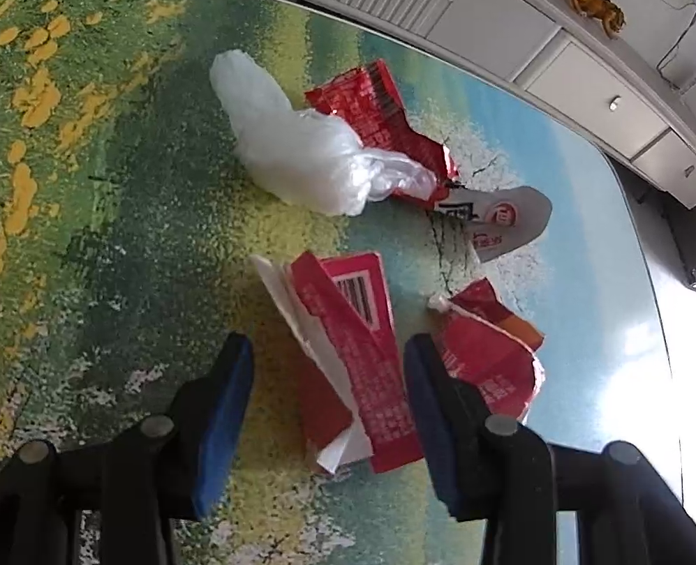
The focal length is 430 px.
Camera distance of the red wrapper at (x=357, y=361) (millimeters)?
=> roughly 121 millimeters
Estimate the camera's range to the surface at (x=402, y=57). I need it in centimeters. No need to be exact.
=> roughly 24 centimeters
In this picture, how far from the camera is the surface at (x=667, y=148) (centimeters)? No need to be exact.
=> roughly 117 centimeters
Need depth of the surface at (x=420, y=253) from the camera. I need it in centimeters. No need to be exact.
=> roughly 18 centimeters
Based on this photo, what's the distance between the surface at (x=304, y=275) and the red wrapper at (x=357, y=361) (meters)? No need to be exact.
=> roughly 0.03 meters
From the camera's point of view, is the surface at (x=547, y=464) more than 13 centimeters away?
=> no
